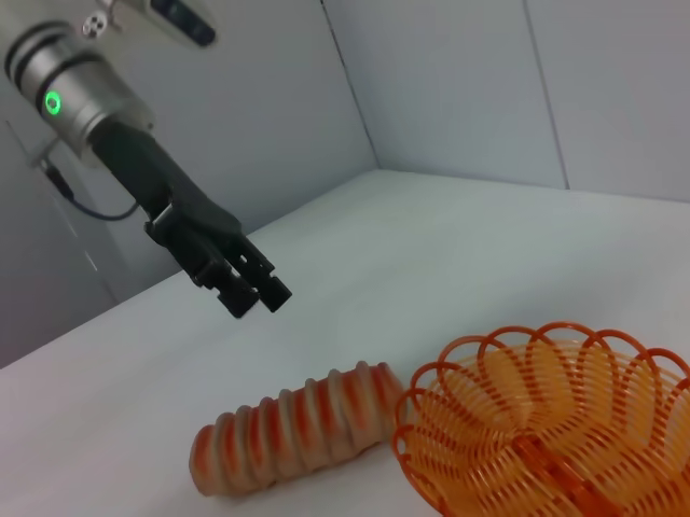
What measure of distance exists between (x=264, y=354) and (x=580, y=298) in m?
0.280

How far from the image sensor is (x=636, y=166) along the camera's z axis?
0.599 meters

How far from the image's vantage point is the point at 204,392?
0.578 m

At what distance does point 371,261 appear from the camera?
2.345 ft

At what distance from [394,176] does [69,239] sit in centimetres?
59.4

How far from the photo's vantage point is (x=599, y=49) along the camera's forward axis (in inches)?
22.55

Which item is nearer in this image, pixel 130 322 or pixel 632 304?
pixel 632 304

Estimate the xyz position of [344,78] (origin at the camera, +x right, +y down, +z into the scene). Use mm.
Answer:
(-13, -295, 1060)

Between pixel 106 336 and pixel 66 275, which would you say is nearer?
pixel 106 336

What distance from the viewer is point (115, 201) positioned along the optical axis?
959mm

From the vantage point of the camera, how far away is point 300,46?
101.9 cm

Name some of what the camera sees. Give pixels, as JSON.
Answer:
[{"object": "basket", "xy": [550, 432]}, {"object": "bread", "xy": [292, 432]}]

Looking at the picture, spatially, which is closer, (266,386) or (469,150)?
(266,386)

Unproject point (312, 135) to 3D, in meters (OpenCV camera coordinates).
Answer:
(-0.065, -0.203, 1.058)

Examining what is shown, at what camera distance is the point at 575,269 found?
531 millimetres

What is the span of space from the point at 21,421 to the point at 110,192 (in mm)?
386

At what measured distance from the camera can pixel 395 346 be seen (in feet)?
1.732

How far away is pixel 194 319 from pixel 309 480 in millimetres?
367
